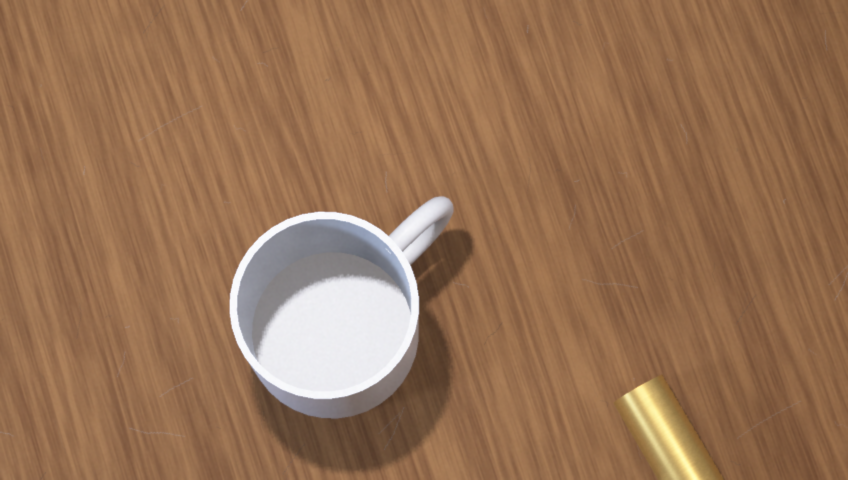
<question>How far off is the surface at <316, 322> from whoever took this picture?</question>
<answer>965 millimetres</answer>
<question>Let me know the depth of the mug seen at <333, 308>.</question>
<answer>966 millimetres</answer>
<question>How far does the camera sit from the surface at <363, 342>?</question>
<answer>963 millimetres</answer>
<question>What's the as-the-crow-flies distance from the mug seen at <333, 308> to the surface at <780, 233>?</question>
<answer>220 millimetres</answer>
